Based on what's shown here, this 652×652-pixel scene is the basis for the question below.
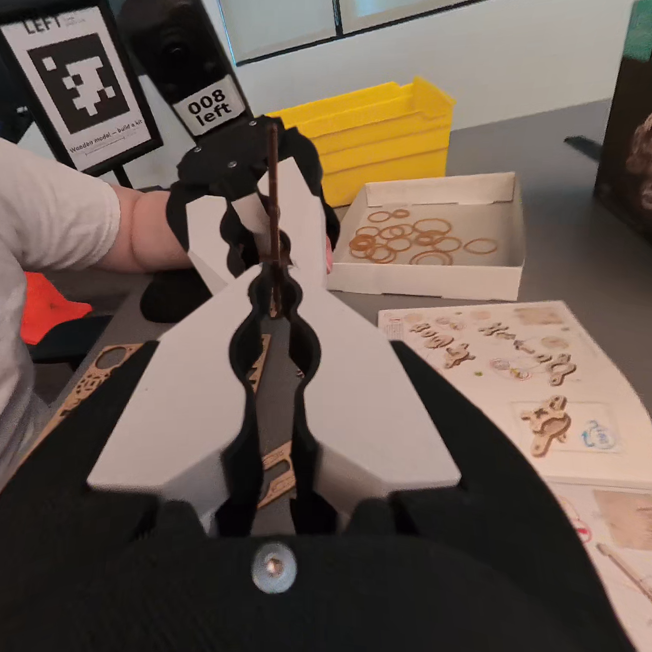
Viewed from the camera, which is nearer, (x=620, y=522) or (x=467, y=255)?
(x=620, y=522)

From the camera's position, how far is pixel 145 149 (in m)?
0.847

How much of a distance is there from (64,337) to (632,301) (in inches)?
27.91

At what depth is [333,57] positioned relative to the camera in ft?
7.785

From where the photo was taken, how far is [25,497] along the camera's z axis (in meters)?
0.059

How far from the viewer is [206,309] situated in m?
0.103

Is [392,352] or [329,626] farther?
[392,352]

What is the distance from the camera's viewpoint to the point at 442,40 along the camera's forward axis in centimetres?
234.4

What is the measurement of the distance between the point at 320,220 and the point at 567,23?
310.1 centimetres

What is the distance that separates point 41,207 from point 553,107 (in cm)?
315.2

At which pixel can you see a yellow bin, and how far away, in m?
[378,137], 0.464 m

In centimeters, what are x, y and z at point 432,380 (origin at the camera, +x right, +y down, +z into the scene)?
(2.2, 1.1, 8.8)

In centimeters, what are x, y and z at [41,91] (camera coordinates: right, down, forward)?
(-54.3, -45.0, 64.4)

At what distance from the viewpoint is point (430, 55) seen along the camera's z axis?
2.390 m

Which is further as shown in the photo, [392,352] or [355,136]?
[355,136]

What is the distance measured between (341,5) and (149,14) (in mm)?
2787

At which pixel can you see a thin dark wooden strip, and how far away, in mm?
[273, 187], 141 mm

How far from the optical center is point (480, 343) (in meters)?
0.296

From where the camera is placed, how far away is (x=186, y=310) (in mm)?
387
